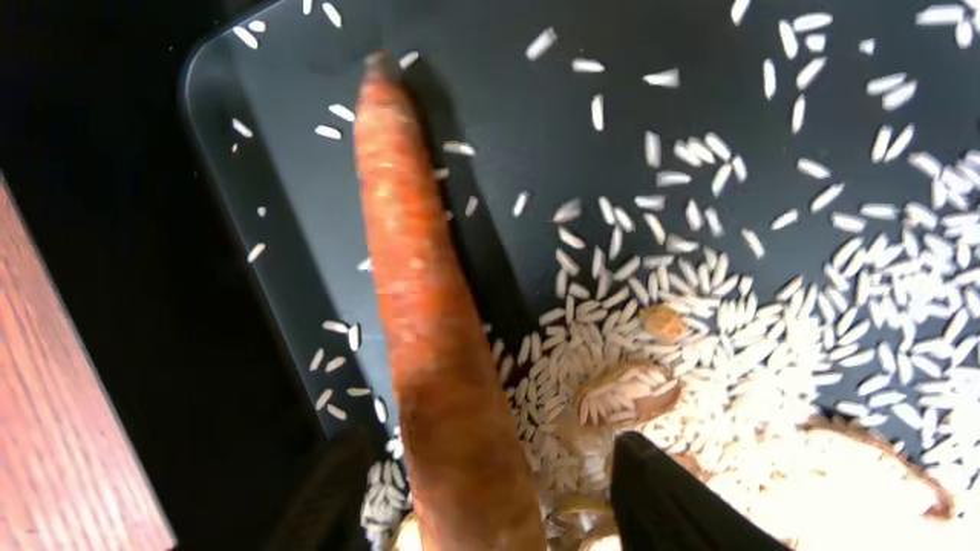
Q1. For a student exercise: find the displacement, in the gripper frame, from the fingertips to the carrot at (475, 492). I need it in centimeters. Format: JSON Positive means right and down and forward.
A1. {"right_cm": -0.2, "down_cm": 0.8, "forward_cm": -0.3}

